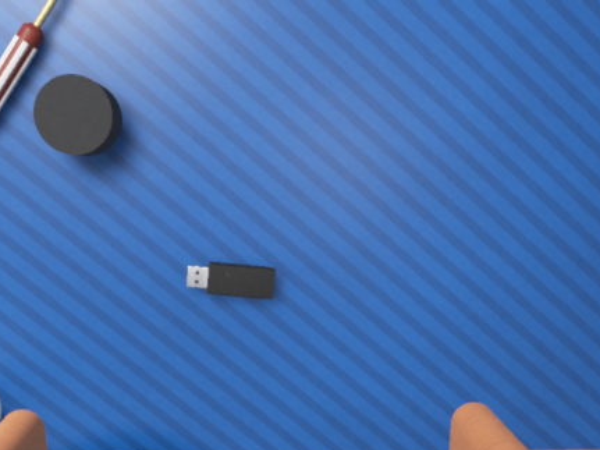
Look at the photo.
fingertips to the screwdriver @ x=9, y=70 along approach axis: 19.8 cm
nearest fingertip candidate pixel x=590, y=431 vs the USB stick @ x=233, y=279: The USB stick @ x=233, y=279
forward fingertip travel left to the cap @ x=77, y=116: 18.6 cm
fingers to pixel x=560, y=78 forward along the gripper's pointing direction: 20.8 cm
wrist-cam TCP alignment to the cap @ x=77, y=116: Left 8.7 cm, up 8.3 cm
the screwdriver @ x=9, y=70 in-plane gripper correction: Left 12.5 cm, up 10.7 cm
